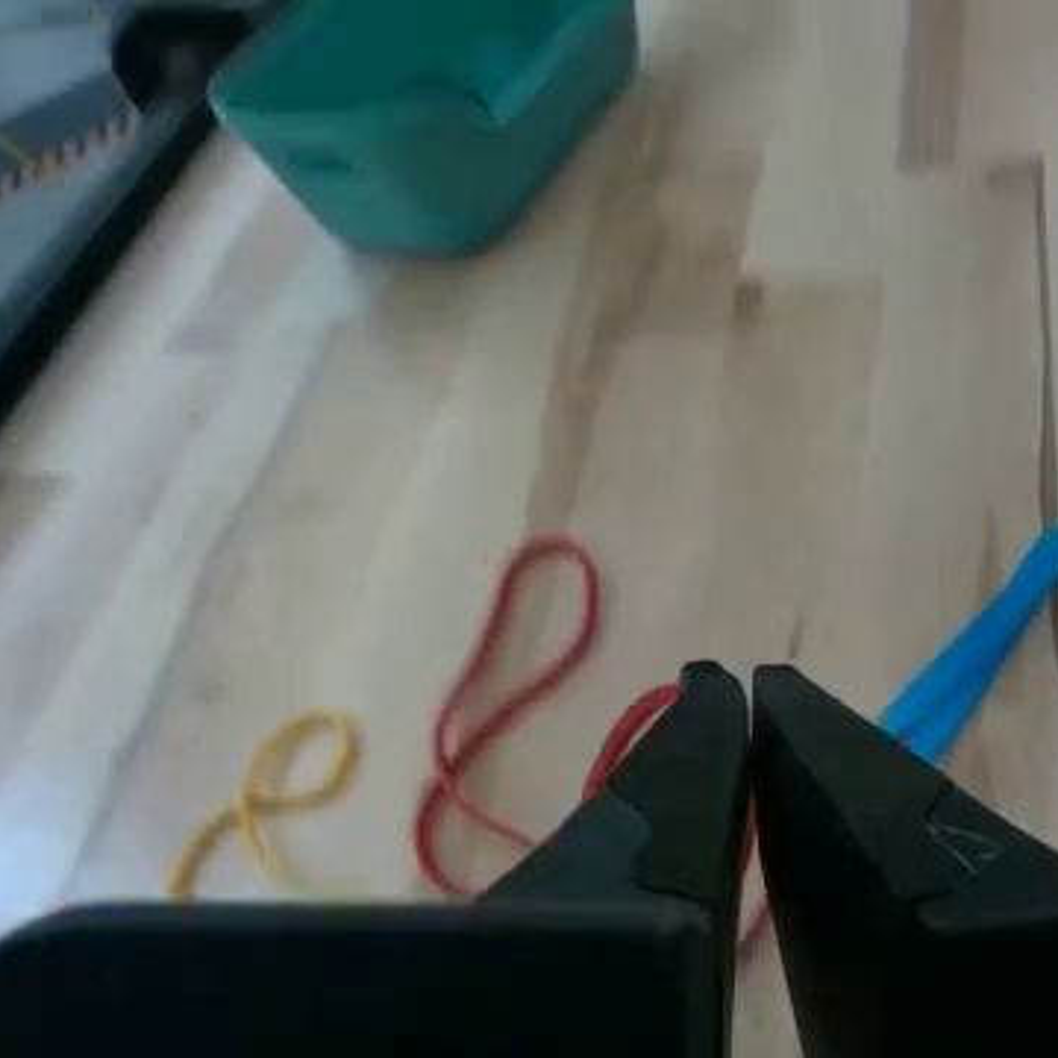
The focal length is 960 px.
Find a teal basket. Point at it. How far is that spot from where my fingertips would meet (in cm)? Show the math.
Where the fingertips would meet: pixel (749, 704), depth: about 11.0 cm
Teal basket: pixel (401, 166), depth: about 29.7 cm
Forward = object depth - fingertip depth = 29.7 - 11.0 = 18.7 cm
Right of the fingertips: about -9.1 cm
Down from the fingertips: about -13.5 cm
Straight-line distance = sqrt(forward^2 + right^2 + down^2) = sqrt(18.7^2 + (-9.1)^2 + (-13.5)^2) = 24.8 cm
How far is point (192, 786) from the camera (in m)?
0.236
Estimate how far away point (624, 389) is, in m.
0.275
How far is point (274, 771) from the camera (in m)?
0.232
